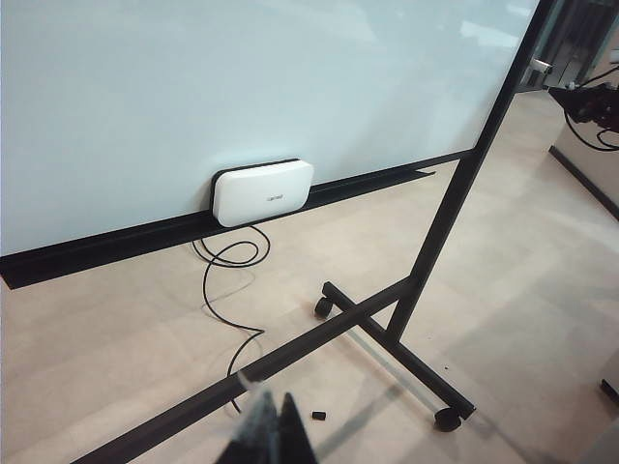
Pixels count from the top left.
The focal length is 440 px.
Prompt: move needed by the fingertips to reach the whiteboard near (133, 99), gripper frame
(Unit: centimetres) Format: JSON Count right and up and forward as positive.
Response: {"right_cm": -14.4, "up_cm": 0.1, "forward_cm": 30.2}

